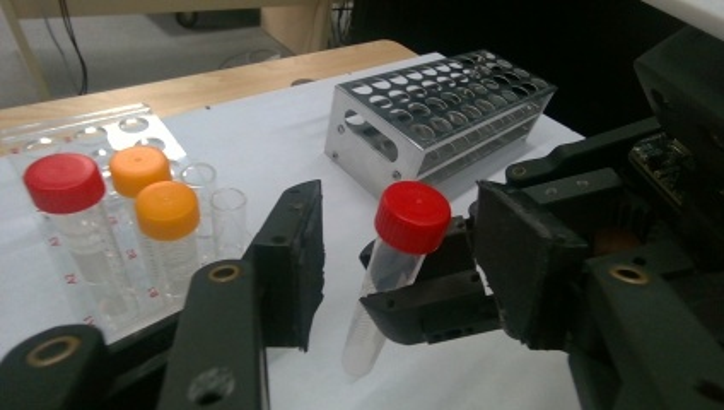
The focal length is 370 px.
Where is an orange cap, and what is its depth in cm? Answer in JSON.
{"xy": [166, 202], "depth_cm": 13.1}
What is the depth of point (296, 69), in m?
0.522
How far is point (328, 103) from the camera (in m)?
0.434
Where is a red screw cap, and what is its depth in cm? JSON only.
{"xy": [414, 210], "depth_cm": 10.6}
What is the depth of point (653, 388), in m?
0.046
